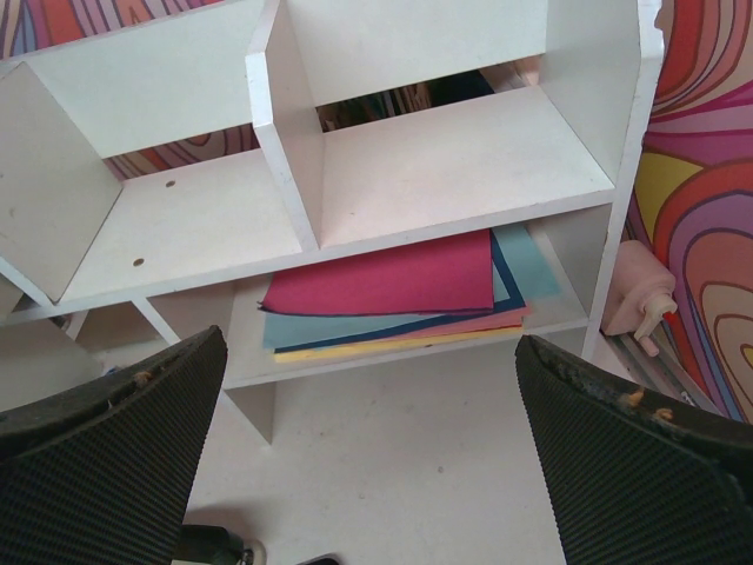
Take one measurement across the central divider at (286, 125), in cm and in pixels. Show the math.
Real size ≈ 13.4 cm
Opposite edges: (258, 22), (319, 245)
Size in the image = sqrt((319 - 258)^2 + (245 - 22)^2) = 231 px
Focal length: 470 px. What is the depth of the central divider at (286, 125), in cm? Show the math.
Depth = focal length * real size / size in the image = 470 * 13.4 / 231 = 27.3 cm
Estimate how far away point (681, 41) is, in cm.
35.7
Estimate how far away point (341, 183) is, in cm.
34.0
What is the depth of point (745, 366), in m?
0.406
